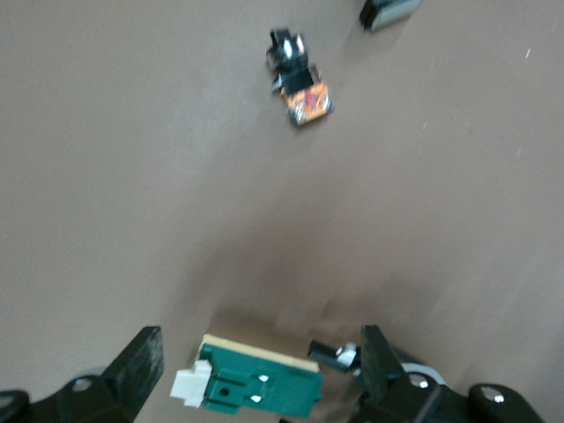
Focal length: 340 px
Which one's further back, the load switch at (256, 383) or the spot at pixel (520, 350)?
the spot at pixel (520, 350)
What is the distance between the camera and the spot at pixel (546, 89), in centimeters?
33.1 cm
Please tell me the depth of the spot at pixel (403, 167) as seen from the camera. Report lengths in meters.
0.326 m
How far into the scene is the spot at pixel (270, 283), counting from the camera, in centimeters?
32.9 cm
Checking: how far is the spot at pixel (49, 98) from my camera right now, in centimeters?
28.3 cm
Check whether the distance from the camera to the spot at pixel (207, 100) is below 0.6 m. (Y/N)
Y
